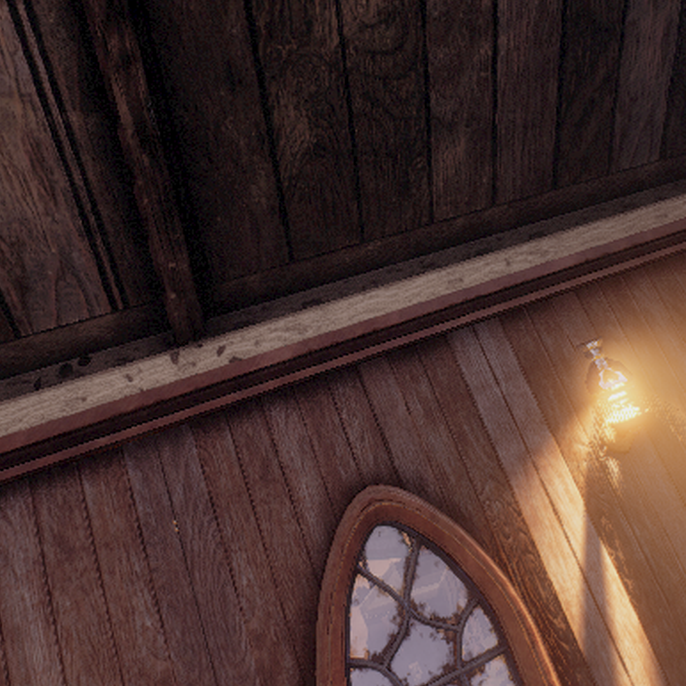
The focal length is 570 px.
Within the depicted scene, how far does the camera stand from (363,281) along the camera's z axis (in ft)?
12.1

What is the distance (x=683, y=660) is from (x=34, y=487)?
141 inches

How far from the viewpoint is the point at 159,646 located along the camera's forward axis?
2955 mm

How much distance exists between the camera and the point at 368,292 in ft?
11.4

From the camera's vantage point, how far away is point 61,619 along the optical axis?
9.52 feet

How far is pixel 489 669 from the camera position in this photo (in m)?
10.8

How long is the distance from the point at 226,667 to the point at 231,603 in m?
0.27

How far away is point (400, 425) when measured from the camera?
3.42 metres

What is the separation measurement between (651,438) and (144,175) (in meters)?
3.36

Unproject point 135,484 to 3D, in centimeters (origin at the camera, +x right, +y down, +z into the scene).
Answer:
(-108, 71, 309)

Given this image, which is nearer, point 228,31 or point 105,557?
point 228,31

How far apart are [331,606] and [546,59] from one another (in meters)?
3.38

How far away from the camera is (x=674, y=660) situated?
340 cm

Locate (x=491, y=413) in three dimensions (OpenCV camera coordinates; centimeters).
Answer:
(89, 39, 354)

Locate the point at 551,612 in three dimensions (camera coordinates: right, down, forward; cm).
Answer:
(113, 142, 334)

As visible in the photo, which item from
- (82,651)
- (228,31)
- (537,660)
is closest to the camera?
(228,31)

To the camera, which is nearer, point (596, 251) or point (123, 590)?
point (123, 590)

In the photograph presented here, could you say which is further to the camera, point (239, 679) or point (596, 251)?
point (596, 251)

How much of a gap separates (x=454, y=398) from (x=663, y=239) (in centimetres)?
201

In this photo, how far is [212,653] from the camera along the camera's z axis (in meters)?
2.99

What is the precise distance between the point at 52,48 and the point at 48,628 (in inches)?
106

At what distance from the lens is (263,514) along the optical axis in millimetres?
3173

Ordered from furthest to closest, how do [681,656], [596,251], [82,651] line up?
[596,251], [681,656], [82,651]
